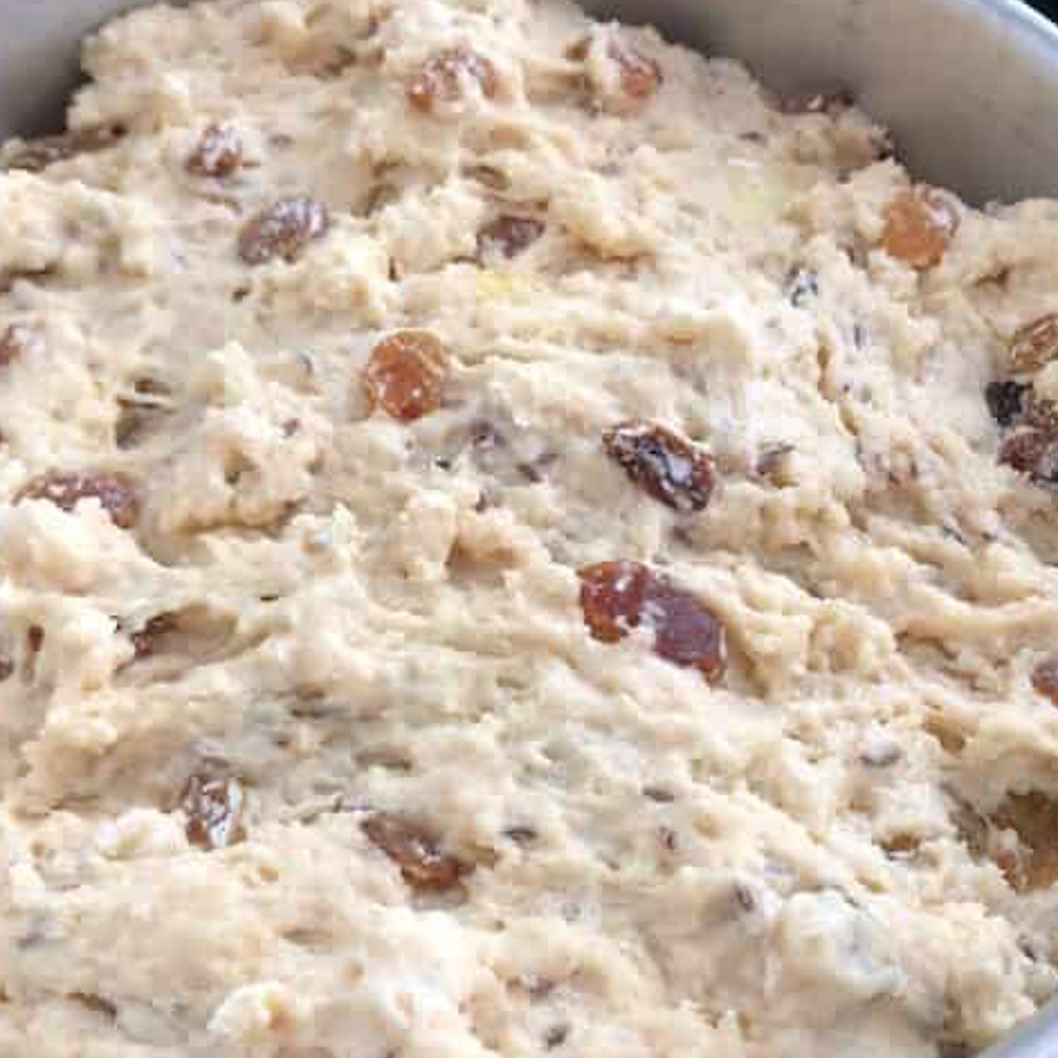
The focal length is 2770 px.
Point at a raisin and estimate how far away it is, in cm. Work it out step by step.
Position in the image: (654, 612)
Opposite edges: (580, 576), (724, 654)
Apparent size = √((724 − 580)² + (654 − 576)²) = 164 px
Real size ≈ 2.2 cm
Distance = focal length × real size / apparent size = 2770 × 2.2 / 164 = 37.2 cm
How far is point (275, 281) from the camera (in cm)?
40.9
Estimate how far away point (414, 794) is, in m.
0.357
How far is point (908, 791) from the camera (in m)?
0.366
